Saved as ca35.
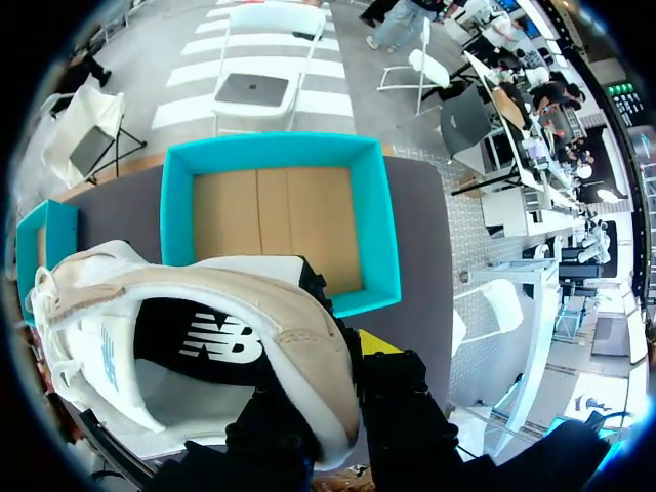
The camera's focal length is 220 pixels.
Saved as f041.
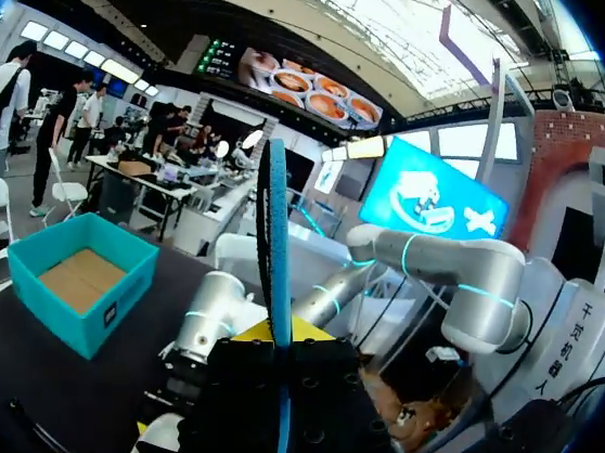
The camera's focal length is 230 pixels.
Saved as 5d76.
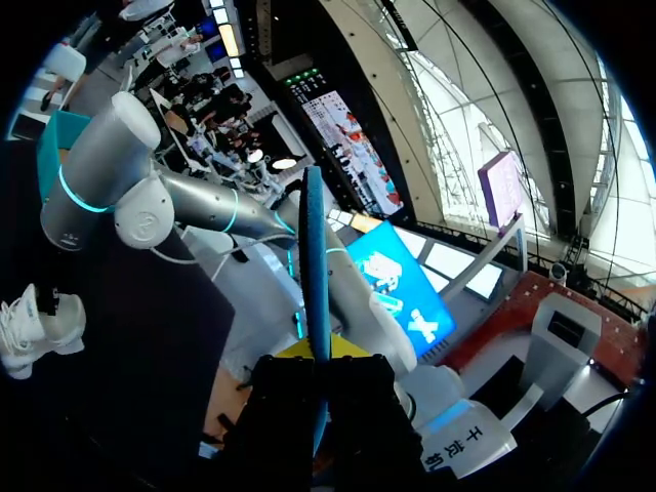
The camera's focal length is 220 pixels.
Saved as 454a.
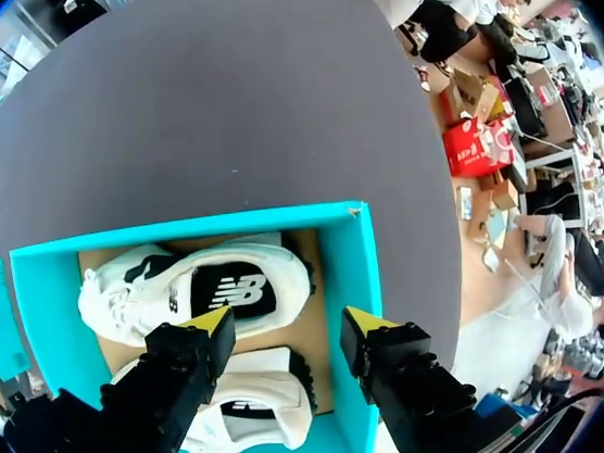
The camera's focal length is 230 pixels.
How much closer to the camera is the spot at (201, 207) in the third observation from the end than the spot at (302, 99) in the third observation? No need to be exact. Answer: 354 cm.
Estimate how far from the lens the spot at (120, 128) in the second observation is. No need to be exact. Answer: 335 cm.
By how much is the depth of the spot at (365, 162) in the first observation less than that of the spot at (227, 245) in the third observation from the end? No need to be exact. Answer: 90 cm.
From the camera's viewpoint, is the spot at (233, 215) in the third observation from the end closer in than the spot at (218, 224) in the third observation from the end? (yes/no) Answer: No.
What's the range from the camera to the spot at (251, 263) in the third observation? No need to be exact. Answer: 352 cm.
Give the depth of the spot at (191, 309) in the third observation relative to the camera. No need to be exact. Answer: 67 cm.
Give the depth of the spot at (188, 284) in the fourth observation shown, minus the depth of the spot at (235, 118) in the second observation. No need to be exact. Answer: -635 cm.
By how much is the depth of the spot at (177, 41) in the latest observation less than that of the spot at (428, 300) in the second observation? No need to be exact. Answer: 131 cm.
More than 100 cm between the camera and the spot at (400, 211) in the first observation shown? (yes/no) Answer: No.
